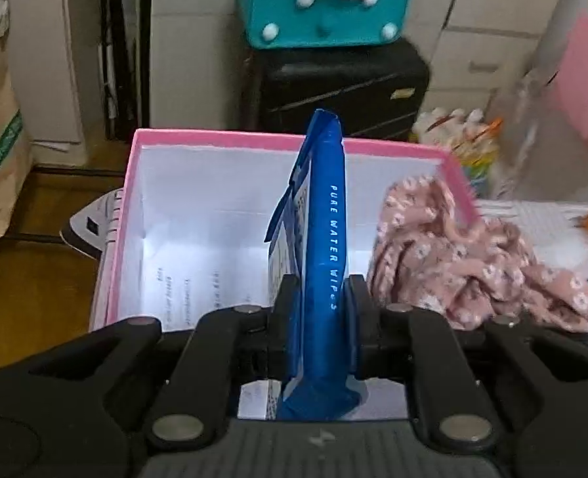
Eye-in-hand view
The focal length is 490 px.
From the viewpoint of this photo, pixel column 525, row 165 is 1.300 meters away.
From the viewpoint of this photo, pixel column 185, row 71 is 0.989 meters away.
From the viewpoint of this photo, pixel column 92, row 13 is 1.027 meters away.
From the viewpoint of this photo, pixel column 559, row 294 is 0.142 meters away.
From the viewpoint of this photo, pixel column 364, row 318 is 0.113 meters away.
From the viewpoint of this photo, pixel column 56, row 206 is 1.150 meters away.
